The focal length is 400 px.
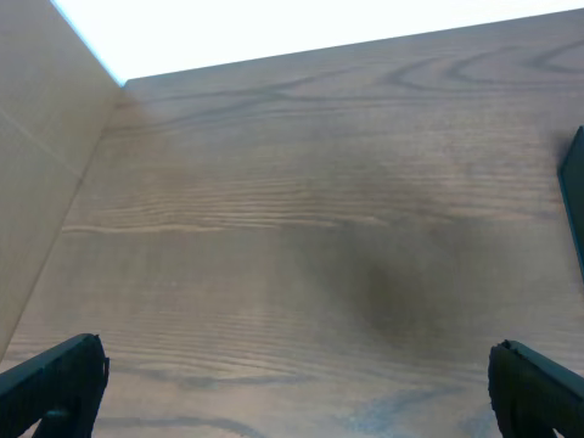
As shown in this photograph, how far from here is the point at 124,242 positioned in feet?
1.90

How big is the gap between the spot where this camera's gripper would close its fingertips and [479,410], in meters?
0.35

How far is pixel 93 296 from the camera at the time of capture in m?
0.55

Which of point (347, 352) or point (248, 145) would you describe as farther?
point (248, 145)

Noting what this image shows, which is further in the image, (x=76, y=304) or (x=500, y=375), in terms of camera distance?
(x=76, y=304)

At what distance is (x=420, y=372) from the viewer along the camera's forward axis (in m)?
0.39

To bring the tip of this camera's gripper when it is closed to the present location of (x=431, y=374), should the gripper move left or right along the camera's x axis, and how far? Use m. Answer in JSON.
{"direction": "right", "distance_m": 0.137}

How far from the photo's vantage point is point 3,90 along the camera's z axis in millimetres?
554

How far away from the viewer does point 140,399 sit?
1.492 ft

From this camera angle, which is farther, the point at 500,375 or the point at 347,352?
the point at 347,352

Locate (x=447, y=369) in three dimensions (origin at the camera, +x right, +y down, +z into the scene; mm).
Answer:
(153, 148, 384)

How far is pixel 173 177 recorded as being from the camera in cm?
61.9

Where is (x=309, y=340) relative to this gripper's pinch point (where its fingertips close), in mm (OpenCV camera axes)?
(19, 100, 341)

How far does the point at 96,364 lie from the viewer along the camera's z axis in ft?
0.31

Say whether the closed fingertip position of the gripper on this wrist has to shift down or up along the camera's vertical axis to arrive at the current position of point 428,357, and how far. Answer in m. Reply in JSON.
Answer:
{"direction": "down", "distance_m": 0.105}

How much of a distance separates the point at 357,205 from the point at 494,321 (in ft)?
0.67

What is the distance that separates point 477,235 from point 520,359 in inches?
15.51

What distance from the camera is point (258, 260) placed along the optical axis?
50.3 cm

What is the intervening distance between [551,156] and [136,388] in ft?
1.85

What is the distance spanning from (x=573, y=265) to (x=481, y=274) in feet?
0.29

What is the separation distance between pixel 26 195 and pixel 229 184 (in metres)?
0.30

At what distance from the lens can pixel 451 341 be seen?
0.40 m

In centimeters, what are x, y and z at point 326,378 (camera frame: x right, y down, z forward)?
(3.6, 16.7, 41.1)

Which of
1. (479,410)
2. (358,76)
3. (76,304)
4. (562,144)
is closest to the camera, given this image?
(479,410)

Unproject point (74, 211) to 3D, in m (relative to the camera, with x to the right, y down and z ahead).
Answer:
(-0.353, -0.013, 0.644)

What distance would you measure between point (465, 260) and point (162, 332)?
36.8cm

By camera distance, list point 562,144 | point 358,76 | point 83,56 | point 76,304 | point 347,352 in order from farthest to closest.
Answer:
point 83,56, point 358,76, point 76,304, point 562,144, point 347,352
